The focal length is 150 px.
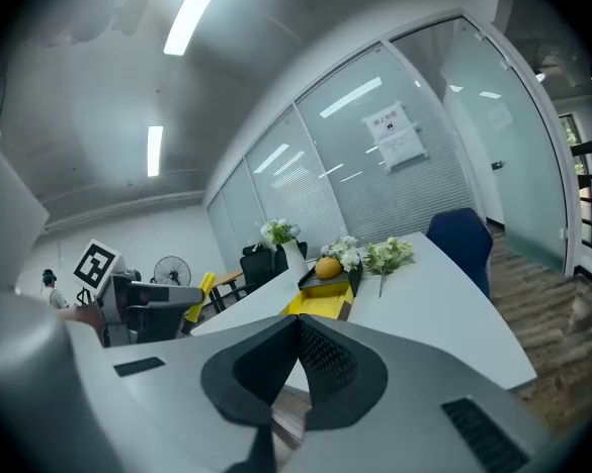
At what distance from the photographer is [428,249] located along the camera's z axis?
1.774 feet

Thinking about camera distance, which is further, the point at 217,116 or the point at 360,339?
the point at 217,116

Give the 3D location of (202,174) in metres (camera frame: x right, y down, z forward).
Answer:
(-2.352, -1.582, 3.391)

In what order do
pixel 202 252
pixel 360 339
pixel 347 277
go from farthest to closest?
pixel 202 252 > pixel 347 277 > pixel 360 339

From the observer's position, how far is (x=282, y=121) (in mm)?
1589

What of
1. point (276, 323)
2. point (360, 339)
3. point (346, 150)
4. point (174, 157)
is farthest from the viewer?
point (174, 157)

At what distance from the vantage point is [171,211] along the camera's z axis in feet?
10.77

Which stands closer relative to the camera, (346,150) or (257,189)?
(346,150)

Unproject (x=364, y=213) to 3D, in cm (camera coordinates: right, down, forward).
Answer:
(60.5, -20.3, 126.8)

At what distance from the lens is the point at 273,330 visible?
80 mm

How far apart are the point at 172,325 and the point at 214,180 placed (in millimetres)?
3590

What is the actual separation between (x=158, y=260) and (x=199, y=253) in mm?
1020

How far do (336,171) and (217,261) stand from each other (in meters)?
3.59

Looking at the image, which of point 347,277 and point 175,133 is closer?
point 347,277

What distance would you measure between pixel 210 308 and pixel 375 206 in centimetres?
379.3

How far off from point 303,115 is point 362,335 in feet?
6.21

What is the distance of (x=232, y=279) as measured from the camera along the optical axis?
188.6cm

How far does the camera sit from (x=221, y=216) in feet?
10.56

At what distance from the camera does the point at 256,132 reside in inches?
74.98

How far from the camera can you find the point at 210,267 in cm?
354.9

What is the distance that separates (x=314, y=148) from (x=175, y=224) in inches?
147.74

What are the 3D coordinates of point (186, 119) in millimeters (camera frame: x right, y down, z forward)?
(-1814, -1948, 1865)

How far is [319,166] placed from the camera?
4.716 ft
